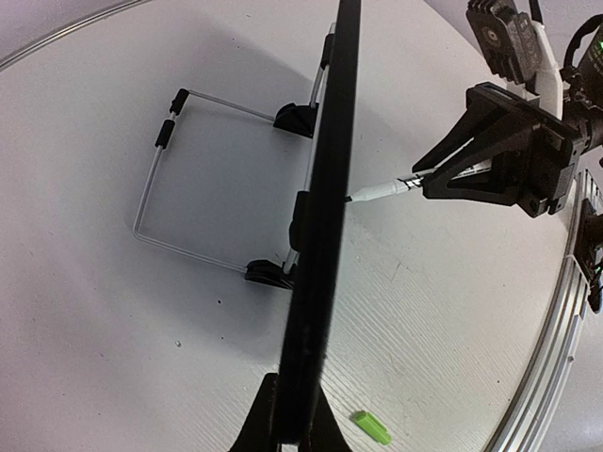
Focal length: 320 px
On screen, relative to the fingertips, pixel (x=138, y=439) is lower.
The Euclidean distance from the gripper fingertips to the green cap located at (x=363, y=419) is 19.5 cm.
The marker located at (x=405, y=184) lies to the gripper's right.
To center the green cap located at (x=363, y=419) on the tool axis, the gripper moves 5.9 cm right and 16.9 cm down.
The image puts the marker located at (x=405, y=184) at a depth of 18.9 cm.
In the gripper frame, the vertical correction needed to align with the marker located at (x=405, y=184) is 2.6 cm up.
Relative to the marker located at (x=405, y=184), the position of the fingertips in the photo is lower.
